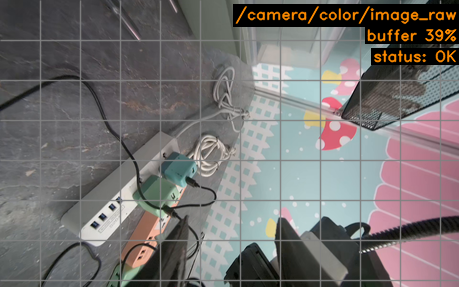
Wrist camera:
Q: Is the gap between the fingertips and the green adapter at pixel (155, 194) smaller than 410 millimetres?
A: yes
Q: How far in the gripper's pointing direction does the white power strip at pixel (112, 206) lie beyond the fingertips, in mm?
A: 78 millimetres
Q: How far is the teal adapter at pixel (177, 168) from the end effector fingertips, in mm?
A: 178 millimetres
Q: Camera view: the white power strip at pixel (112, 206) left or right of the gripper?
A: left
